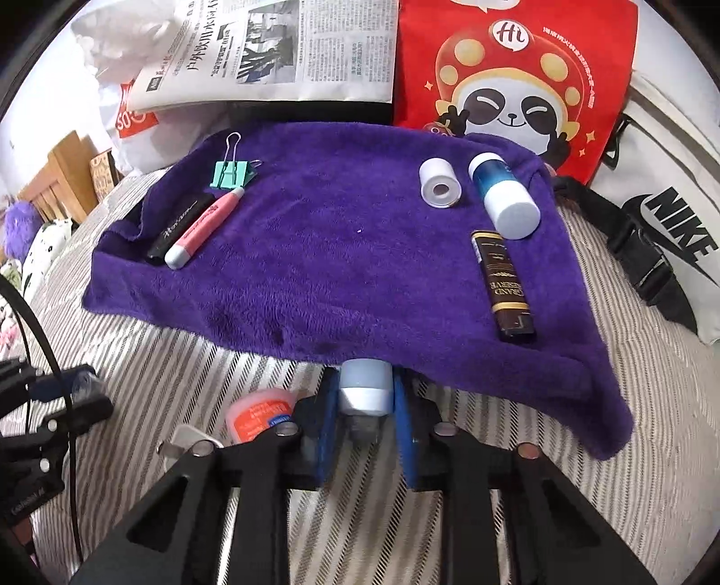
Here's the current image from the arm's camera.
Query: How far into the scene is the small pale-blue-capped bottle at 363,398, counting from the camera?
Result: Roughly 0.104 meters
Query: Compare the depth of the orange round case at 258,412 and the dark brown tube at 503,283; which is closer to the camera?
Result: The orange round case
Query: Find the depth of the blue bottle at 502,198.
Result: Roughly 0.160 meters
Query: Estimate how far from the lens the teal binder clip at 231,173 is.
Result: Roughly 0.209 meters
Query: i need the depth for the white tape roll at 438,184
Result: Roughly 0.182 meters
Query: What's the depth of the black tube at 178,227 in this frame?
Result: Roughly 0.174 meters
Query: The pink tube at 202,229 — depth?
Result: Roughly 0.171 meters
